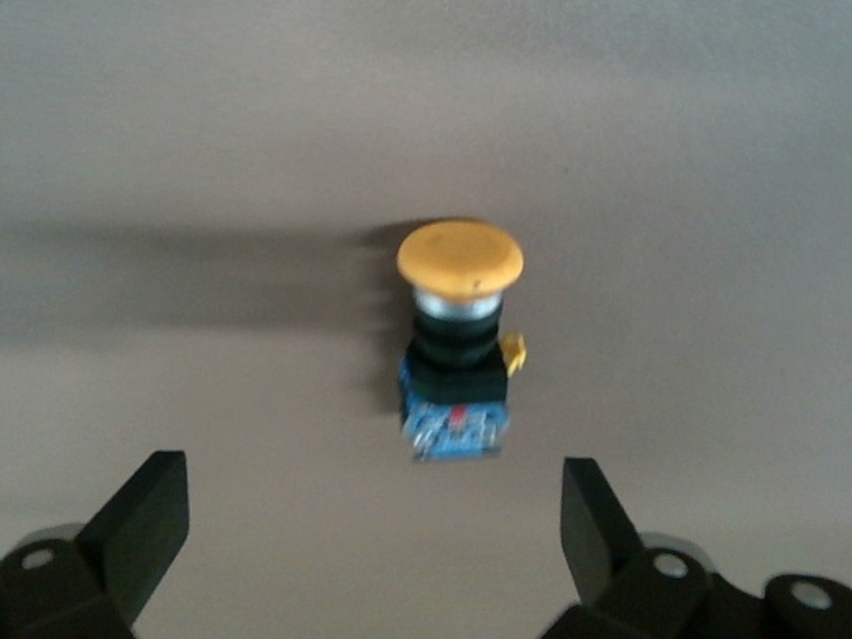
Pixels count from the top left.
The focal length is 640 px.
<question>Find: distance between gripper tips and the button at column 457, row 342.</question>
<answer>5.8 centimeters</answer>
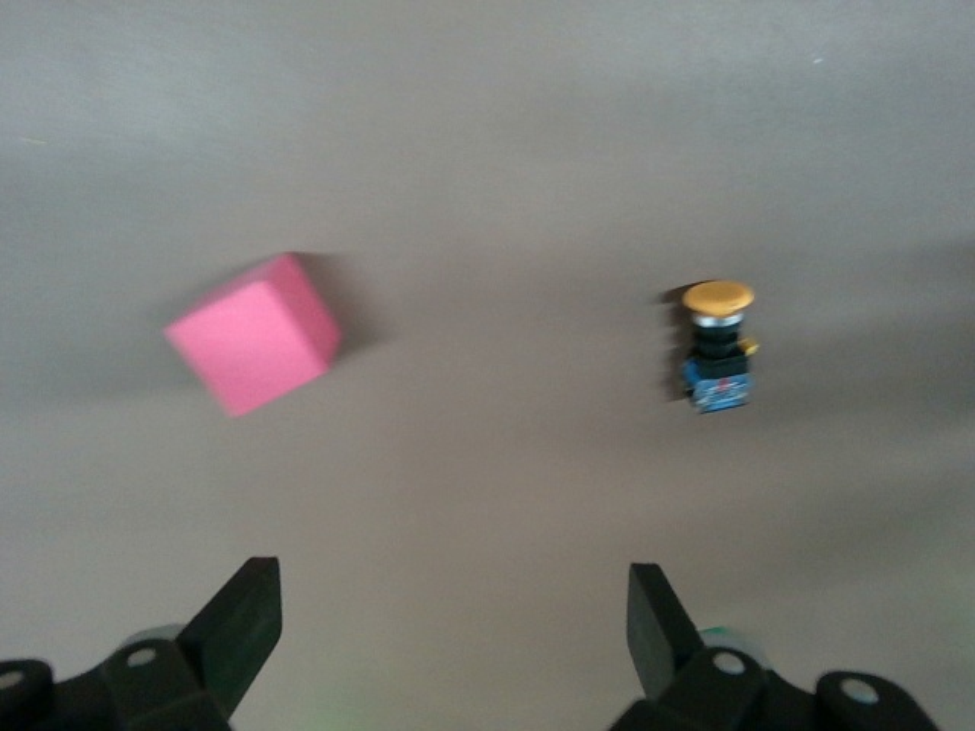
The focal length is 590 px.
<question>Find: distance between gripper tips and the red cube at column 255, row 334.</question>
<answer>19.8 centimeters</answer>
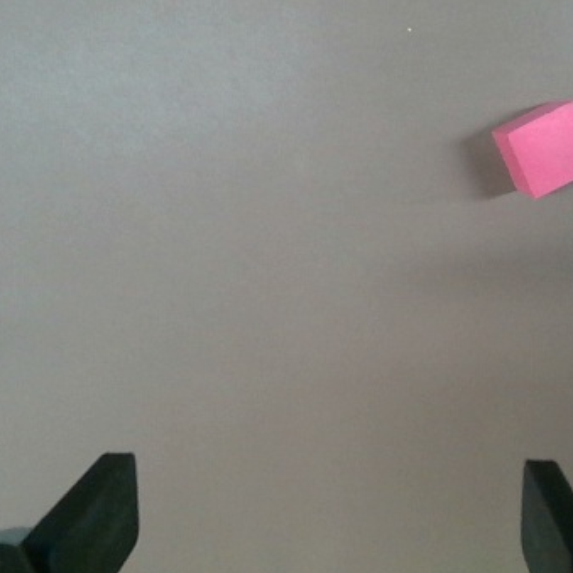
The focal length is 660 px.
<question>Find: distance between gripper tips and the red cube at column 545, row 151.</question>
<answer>41.8 centimeters</answer>
